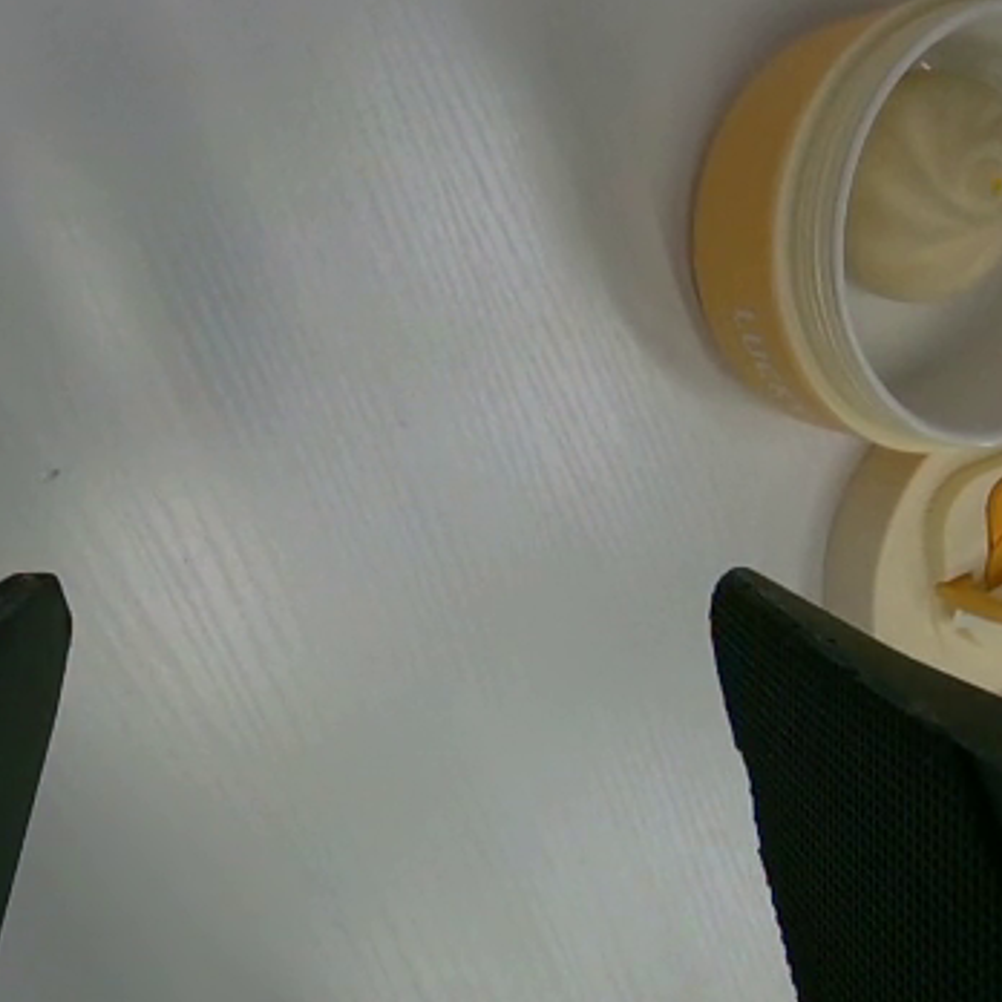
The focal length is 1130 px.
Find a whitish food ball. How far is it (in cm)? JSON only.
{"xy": [942, 194], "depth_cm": 27.7}
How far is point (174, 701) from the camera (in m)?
0.28
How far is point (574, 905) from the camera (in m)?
0.34
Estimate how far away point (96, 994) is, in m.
0.29
